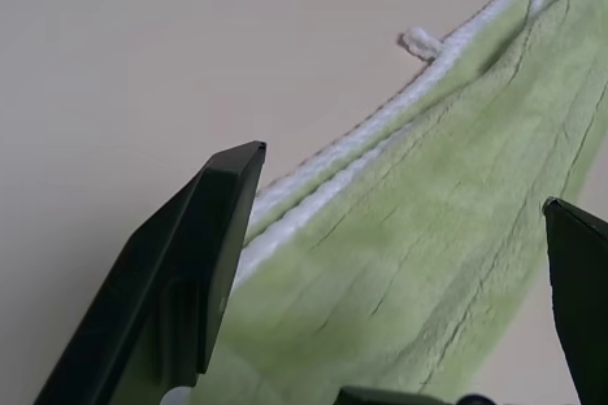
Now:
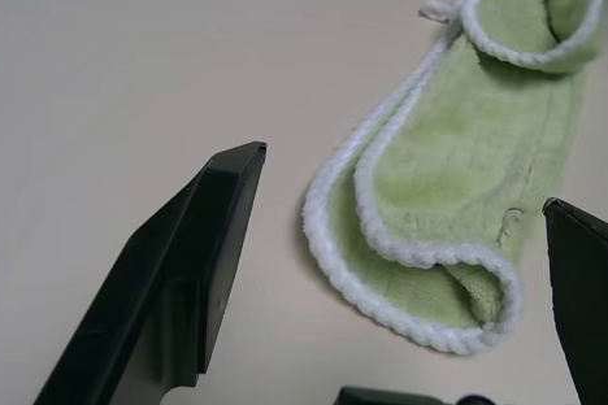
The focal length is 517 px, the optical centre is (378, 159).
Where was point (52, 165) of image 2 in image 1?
[91, 66]
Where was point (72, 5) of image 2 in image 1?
out of view
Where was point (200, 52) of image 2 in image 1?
out of view
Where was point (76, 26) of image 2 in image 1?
out of view
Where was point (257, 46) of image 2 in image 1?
out of view
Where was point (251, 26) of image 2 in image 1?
out of view
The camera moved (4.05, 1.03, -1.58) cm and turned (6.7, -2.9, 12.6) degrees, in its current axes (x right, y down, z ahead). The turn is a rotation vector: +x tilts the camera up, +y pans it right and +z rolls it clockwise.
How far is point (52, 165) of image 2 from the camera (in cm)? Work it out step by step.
In image 1: (91, 66)
Lens distortion: small
With the camera's turn undone = (91, 66) rotated by (-6.7, 2.9, -12.6) degrees = (120, 188)
Shift in x = 120 - 52 = 68 px
Pixels from centre = 120 - 378 = -258 px
Depth = (focal length × move right - pixels from centre × move ahead) / shift = (517 × 4.05 - (-258) × (-1.58)) / 68 = (2093.85 - 407.64) / 68 = 1686.21 / 68 = 24.8 cm
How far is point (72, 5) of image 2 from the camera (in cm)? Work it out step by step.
In image 1: out of view, so can't triangulate
Depth ≈ 32.5 cm
